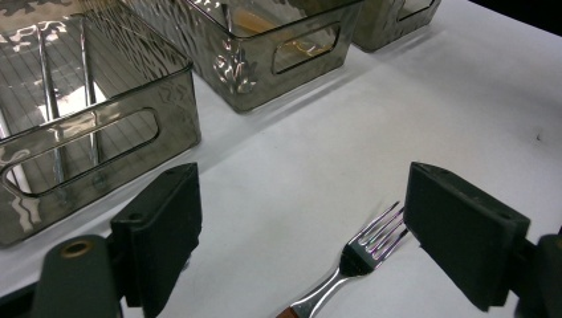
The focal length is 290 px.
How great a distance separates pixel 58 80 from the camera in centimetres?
27.0

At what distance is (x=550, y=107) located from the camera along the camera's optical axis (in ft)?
1.05

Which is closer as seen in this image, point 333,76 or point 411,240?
point 411,240

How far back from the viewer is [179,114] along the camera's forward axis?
203mm

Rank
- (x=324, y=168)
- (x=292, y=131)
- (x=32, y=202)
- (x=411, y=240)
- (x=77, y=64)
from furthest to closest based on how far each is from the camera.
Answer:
(x=77, y=64) → (x=292, y=131) → (x=324, y=168) → (x=411, y=240) → (x=32, y=202)

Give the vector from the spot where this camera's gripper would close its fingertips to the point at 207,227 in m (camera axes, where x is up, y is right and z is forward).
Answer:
(-0.039, -0.060, 0.085)

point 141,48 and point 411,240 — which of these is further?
point 141,48

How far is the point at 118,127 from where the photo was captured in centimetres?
24.2

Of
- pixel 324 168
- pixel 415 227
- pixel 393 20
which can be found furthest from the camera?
pixel 393 20

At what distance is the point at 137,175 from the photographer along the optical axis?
0.21 metres

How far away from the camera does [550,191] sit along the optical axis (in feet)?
0.81

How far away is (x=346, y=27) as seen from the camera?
28.1 cm

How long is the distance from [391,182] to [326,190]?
57 mm

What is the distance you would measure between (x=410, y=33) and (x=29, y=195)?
0.44 m

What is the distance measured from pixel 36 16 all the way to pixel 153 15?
0.13 meters

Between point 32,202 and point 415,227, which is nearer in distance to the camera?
point 415,227

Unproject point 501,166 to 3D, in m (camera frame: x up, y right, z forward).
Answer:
(-0.006, 0.201, 0.259)

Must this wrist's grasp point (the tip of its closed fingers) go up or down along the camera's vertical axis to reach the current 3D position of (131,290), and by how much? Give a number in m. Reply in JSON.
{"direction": "down", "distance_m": 0.024}

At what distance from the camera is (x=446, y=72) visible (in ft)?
1.13

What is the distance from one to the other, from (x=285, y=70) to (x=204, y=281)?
0.19 meters

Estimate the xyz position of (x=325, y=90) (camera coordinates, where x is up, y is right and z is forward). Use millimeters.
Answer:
(72, 47, 302)

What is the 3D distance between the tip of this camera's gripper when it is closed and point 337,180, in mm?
125

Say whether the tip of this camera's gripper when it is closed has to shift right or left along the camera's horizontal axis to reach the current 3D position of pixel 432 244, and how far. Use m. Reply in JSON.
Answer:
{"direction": "right", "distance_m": 0.036}

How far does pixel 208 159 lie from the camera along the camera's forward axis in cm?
23.4

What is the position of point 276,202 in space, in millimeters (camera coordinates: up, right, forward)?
(-32, -3, 216)

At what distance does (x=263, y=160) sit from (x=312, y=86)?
0.369 ft

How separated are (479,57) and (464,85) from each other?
77 millimetres
